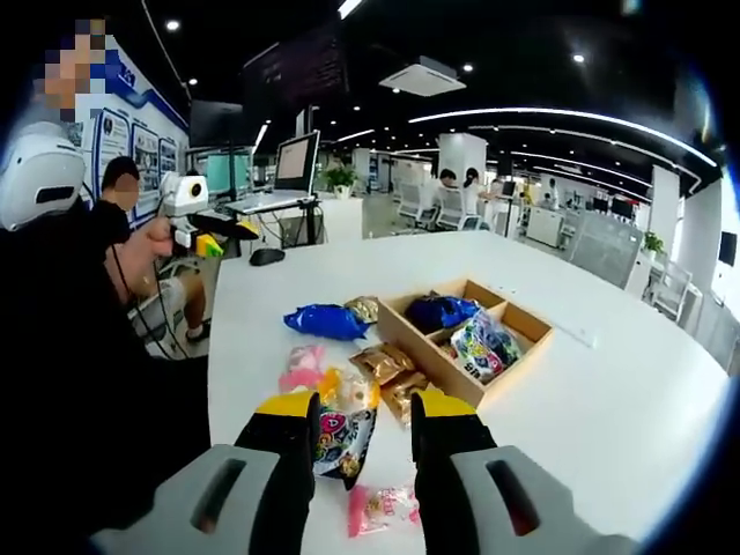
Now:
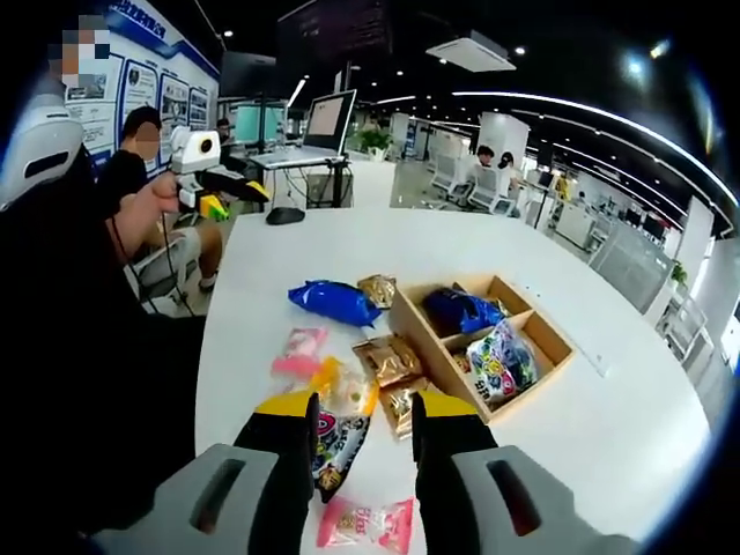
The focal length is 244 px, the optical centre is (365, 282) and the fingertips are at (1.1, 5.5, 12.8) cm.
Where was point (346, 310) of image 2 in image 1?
[337, 326]
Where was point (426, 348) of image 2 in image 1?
[415, 349]
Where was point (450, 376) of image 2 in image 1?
[440, 365]
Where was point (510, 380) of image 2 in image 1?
[496, 360]
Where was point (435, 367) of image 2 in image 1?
[426, 362]
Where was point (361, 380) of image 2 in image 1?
[361, 381]
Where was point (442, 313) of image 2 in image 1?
[424, 316]
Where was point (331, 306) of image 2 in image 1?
[324, 325]
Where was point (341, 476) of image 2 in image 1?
[360, 464]
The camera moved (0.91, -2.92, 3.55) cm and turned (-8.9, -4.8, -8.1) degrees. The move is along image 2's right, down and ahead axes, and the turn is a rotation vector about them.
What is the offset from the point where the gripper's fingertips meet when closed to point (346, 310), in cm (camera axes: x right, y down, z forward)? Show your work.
Match in image 1: (337, 326)
Lens distortion: small
Corrected for the turn = (337, 326) rotated by (8.9, 4.8, 8.1) degrees = (355, 285)
Disparity in y = 285 - 310 = -25 px
Pixels from centre = 285 - 282 = 3 px
Depth = (focal length * move down - pixels from centre * move ahead) / disparity = (244 * (-2.92) - 3 * 3.55) / (-25) = (-712.48 - 10.65) / (-25) = -723.13 / (-25) = 28.9 cm
Right of the camera = (x - centre x) * depth / focal length = (346 - 365) * 28.9 / 244 = -2.3 cm
Down from the camera = (y - centre y) * depth / focal length = (310 - 282) * 28.9 / 244 = 3.3 cm
From the fingertips = (right, down, depth) - fingertips = (-2.3, 3.3, 28.9) - (1.1, 5.5, 12.8) = (-3.4, -2.2, 16.1) cm
Between the fingers? no
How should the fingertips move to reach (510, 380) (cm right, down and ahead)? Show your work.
Match in image 1: (496, 360)
Lens distortion: too large to triangulate
Depth ≈ 21.0 cm
Right of the camera ≈ 15.4 cm
Down from the camera ≈ 10.5 cm
From the fingertips = (right, down, depth) - fingertips = (15.4, 10.5, 21.0) - (1.1, 5.5, 12.8) = (14.3, 5.0, 8.2) cm
Between the fingers? no
